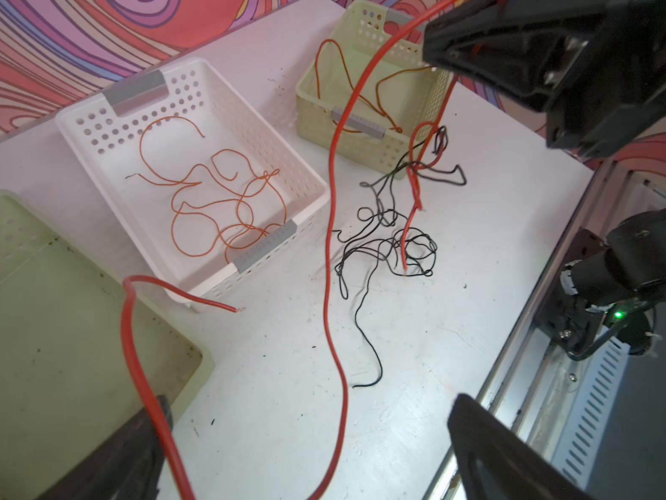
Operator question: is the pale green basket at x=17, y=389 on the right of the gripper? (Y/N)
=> N.
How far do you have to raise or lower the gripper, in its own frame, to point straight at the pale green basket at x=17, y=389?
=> Down by 6.5 in.
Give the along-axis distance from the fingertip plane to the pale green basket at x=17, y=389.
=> 5.8 in.
